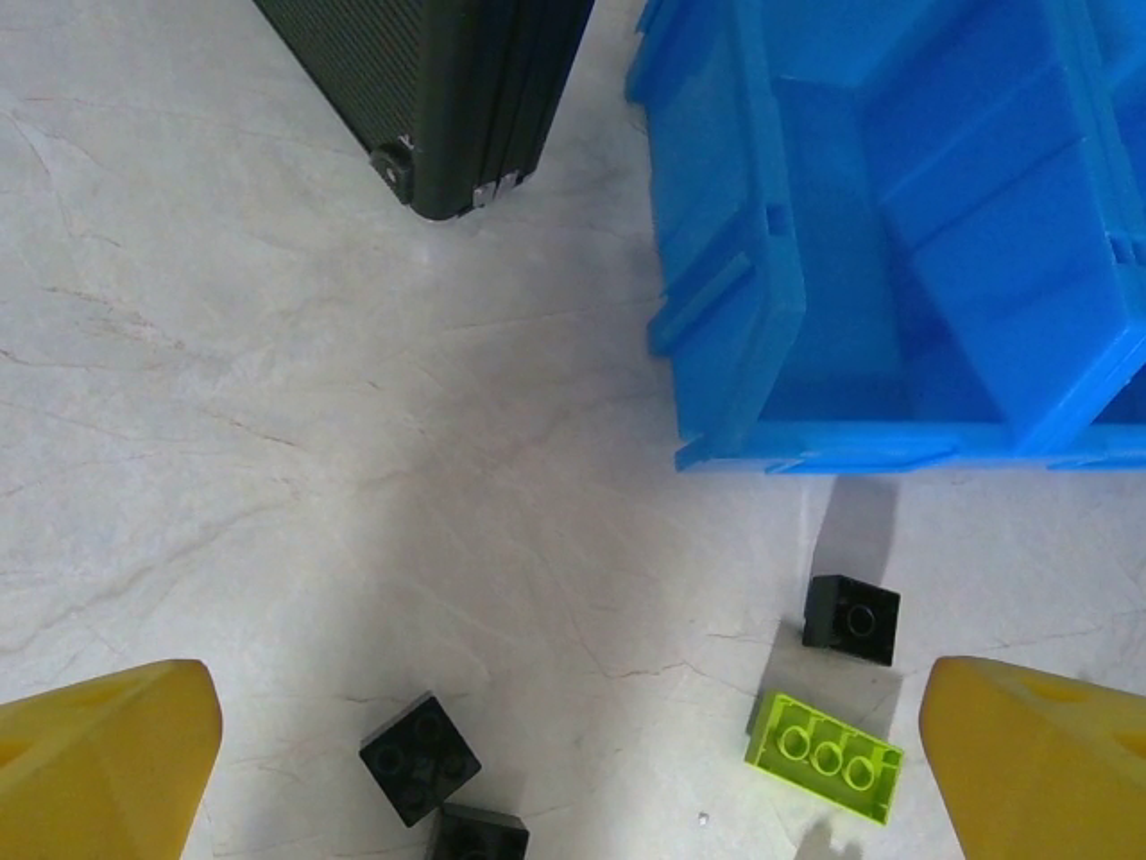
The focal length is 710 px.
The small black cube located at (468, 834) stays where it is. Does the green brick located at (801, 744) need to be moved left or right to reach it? Left
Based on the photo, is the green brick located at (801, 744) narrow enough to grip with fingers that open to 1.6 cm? No
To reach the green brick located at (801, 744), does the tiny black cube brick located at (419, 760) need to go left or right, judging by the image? Right
